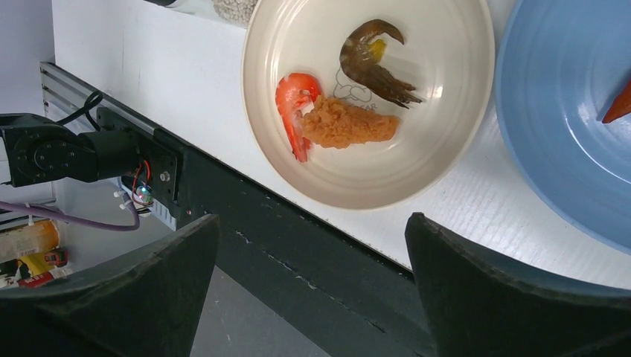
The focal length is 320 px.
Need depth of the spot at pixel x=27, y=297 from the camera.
roughly 5.2 centimetres
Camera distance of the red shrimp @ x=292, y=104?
roughly 27.7 centimetres
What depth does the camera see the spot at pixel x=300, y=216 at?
roughly 32.0 centimetres
